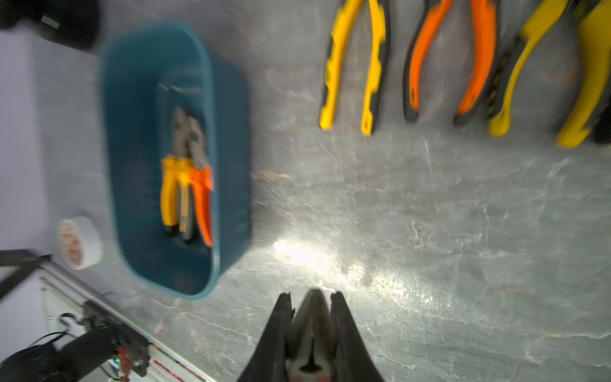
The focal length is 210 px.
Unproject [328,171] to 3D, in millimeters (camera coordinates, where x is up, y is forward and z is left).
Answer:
(13, 214, -22)

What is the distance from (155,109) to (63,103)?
0.28m

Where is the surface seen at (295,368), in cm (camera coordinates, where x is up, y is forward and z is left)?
(-5.3, 6.7, 0.4)

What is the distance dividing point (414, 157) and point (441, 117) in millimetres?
35

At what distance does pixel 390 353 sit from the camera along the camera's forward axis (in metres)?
0.21

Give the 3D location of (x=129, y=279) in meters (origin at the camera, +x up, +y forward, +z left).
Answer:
(-0.156, 0.380, 0.316)

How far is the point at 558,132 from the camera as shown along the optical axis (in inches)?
5.82

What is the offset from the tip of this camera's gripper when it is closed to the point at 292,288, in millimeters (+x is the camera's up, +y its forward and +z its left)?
(-60, 152, 17)

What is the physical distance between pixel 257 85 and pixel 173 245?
0.23 metres

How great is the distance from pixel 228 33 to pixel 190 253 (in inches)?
10.41

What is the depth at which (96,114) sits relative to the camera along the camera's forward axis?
1.169 feet

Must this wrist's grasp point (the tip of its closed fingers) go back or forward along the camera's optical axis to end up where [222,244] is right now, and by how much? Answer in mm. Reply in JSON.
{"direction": "forward", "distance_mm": 108}

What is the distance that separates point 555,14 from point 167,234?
42.1cm

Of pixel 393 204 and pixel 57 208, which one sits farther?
pixel 57 208

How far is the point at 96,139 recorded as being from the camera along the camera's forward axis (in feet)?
1.20

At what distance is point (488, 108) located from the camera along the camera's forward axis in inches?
6.29

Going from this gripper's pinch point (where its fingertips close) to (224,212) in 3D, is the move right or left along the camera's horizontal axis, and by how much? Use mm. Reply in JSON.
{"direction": "left", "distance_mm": 80}

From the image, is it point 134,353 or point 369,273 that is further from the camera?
point 134,353

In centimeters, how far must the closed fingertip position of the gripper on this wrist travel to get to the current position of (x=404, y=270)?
13.8

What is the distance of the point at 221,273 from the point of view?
208mm

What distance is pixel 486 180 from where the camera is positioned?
0.547ft

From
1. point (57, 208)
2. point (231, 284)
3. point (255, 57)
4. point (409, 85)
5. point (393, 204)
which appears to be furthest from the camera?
point (57, 208)

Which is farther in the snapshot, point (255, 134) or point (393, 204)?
point (255, 134)

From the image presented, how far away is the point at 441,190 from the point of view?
17.9 cm

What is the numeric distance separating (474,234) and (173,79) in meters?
0.36

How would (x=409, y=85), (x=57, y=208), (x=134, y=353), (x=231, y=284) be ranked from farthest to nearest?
(x=57, y=208)
(x=134, y=353)
(x=231, y=284)
(x=409, y=85)

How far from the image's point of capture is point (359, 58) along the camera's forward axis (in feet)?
0.63
